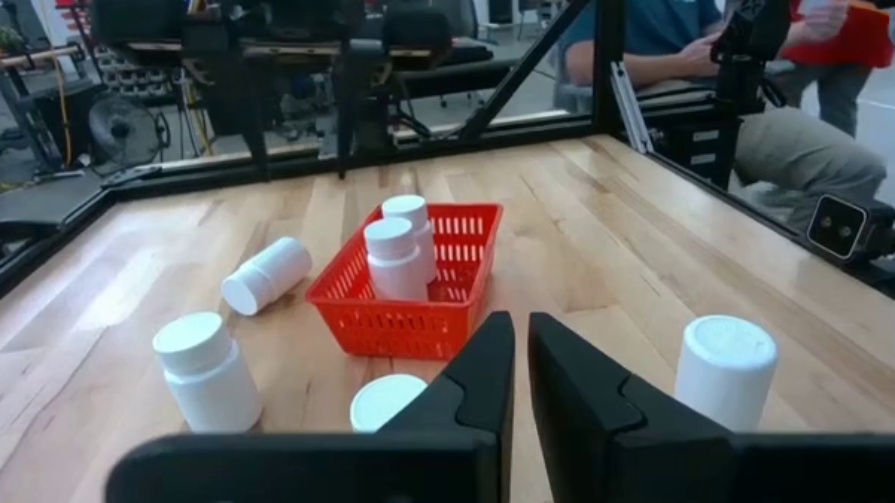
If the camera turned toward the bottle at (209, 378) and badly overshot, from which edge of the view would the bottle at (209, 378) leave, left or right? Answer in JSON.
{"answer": "right"}
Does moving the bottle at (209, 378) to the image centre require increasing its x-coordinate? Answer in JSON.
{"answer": "yes"}
